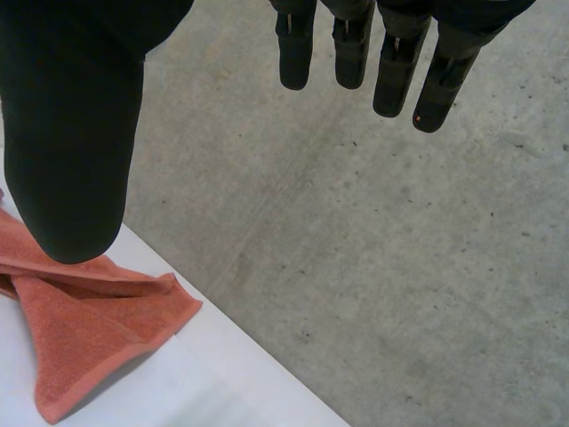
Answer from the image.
(1) I'm trying to figure out how much farther back the spot at pixel column 220, row 54 is than the spot at pixel column 195, row 410. Any idea in cm? A rough figure will do.
Solution: I'd say 32 cm.
(2) How much more distant from the viewpoint is the spot at pixel column 239, row 406 than the spot at pixel column 174, row 406 in cm? A rough figure will do.
Solution: About 7 cm further away.
(3) is the spot at pixel column 357, row 109 further away than 200 cm from cam
Write 1 for yes and 0 for no.
Solution: 0
(4) is the spot at pixel column 552, row 206 behind the spot at pixel column 220, row 156 depth-wise
Write 1 for yes and 0 for no.
Solution: 0
